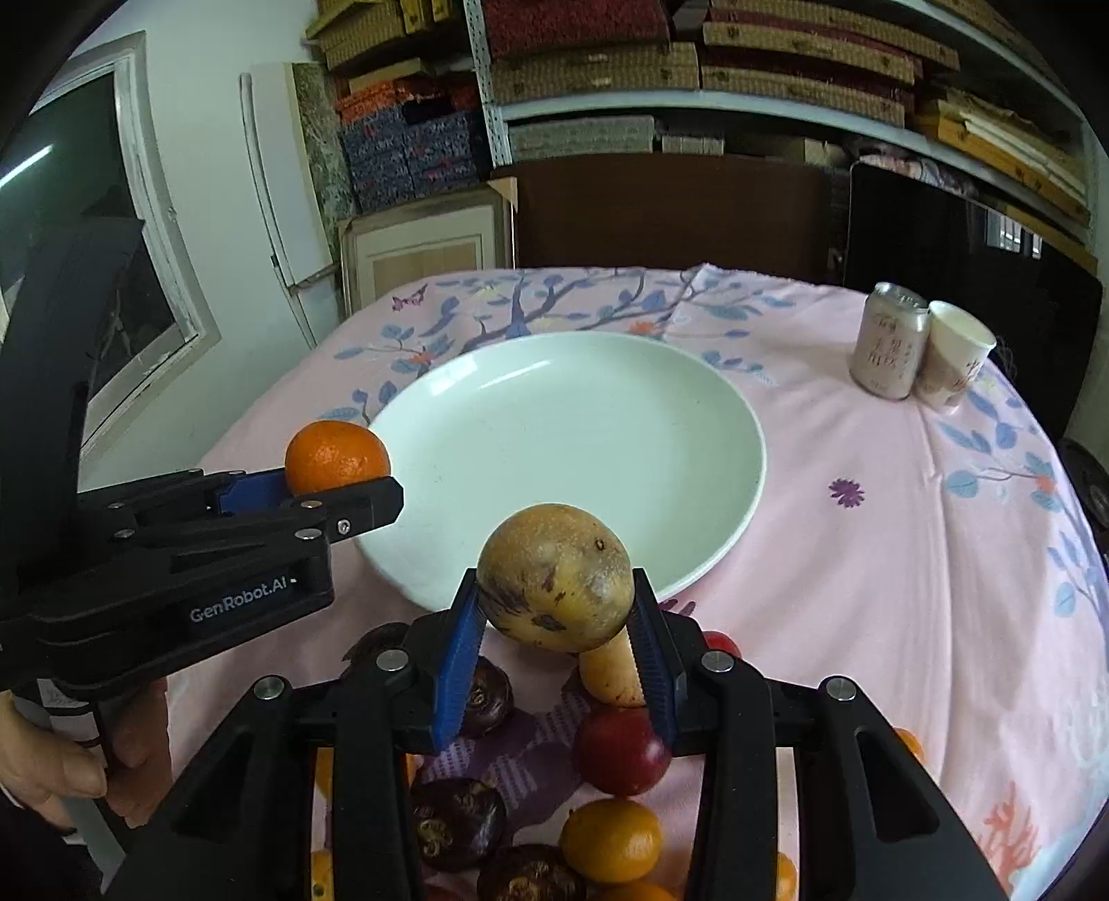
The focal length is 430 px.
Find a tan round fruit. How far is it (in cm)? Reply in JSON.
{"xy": [552, 567], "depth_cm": 9.6}
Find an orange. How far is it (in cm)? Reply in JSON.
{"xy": [325, 455], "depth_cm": 14.3}
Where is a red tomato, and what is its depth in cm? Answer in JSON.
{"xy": [622, 758], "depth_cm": 12.8}
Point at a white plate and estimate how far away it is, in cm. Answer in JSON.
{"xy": [629, 430], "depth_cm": 29.0}
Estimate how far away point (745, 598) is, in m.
0.20
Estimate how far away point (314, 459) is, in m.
0.14
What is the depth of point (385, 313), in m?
0.53
